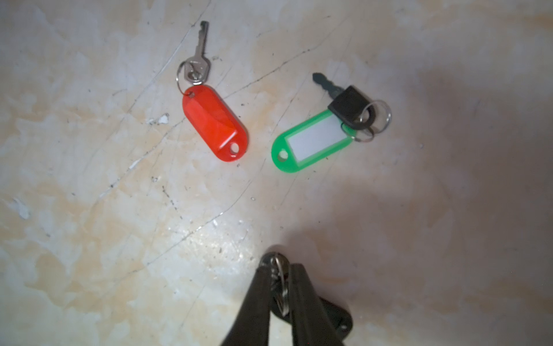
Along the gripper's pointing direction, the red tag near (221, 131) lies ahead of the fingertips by 4.7cm.
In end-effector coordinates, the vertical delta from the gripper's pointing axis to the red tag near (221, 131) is 5.6cm up.
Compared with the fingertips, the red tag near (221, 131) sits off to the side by 3.4cm to the left.
